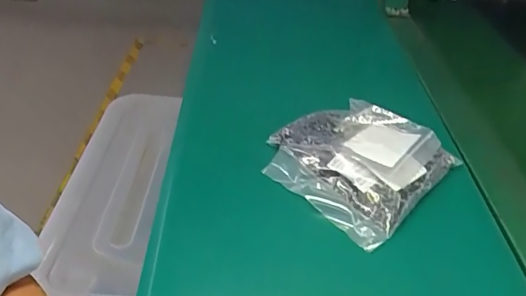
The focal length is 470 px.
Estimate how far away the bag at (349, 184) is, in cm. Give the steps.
Endpoints: (277, 130), (401, 223)
Physical size ≈ 15.1 cm
Size in pixels = √((401 - 277)² + (223 - 130)²) = 155 px
Distance = focal length × physical size / size in pixels = 470 × 15.1 / 155 = 45.8 cm
